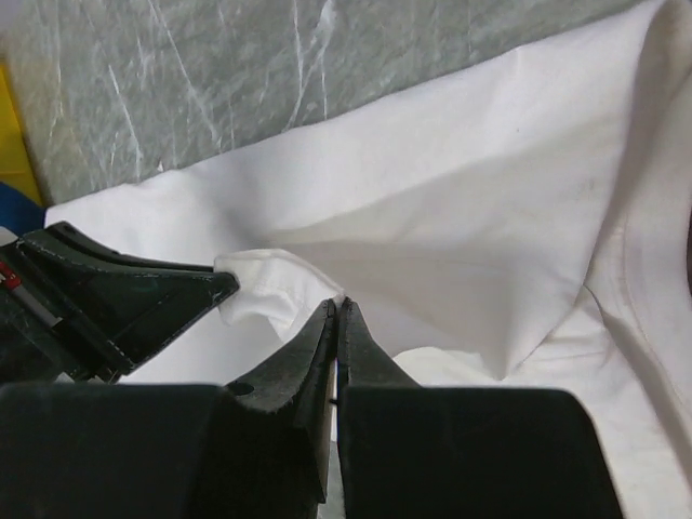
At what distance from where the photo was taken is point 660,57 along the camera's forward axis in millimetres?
173

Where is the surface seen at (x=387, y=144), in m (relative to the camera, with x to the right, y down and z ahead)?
(0.020, -0.068, 0.255)

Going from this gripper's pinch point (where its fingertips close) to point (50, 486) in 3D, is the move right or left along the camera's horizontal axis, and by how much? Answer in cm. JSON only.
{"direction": "left", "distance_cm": 1.6}

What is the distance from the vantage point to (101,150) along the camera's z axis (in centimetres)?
47.5

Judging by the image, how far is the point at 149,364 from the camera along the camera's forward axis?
504 mm

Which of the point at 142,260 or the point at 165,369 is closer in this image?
the point at 142,260

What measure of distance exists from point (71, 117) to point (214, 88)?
0.923 ft

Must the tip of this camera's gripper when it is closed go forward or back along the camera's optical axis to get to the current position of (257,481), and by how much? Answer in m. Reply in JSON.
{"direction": "back", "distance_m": 0.103}

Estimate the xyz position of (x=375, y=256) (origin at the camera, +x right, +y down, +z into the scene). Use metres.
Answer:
(0.014, 0.000, 0.276)

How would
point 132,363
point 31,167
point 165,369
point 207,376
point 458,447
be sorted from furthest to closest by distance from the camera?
point 31,167, point 165,369, point 207,376, point 132,363, point 458,447

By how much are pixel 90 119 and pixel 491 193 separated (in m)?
0.465

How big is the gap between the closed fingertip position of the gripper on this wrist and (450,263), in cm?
11.5

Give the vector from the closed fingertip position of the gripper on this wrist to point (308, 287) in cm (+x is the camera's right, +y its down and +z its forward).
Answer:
(-2.1, -0.2, 9.2)

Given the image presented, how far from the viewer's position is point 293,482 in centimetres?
6.2

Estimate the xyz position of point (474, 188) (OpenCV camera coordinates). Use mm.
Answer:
(65, -37, 229)

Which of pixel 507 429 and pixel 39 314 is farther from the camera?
pixel 39 314

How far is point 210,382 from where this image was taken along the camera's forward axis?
0.429 m

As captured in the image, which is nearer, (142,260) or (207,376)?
(142,260)

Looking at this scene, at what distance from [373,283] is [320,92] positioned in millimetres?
130

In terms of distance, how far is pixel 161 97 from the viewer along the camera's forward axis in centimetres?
38.6

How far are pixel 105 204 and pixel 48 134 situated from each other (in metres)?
0.174

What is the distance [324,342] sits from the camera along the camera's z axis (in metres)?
0.103

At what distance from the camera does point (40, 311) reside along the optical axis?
0.772ft

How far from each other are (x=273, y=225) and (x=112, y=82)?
262 mm

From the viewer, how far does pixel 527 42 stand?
200 millimetres

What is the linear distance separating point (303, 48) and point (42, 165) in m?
0.505

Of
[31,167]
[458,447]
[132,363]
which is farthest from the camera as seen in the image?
[31,167]
